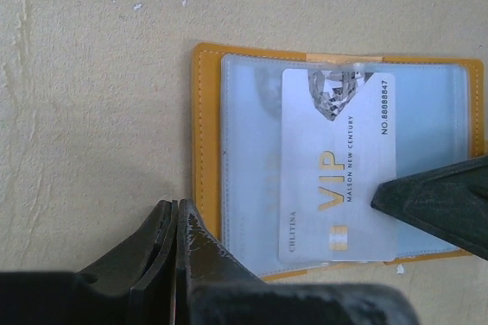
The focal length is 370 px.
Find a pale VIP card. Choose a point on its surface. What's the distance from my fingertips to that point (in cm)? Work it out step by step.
Where the fingertips would meet: at (177, 208), depth ≈ 14.8 cm
Pale VIP card: at (338, 109), depth ≈ 16.5 cm
Ahead = object depth − fingertip depth = 16.5 − 14.8 = 1.7 cm
Right of the fingertips ≈ 7.0 cm
Down from the fingertips ≈ -4.1 cm
Straight-line distance = √(ahead² + right² + down²) = √(1.7² + 7.0² + (-4.1)²) = 8.3 cm
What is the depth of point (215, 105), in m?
0.15
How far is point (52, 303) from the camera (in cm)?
3.2
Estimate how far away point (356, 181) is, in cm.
16.7
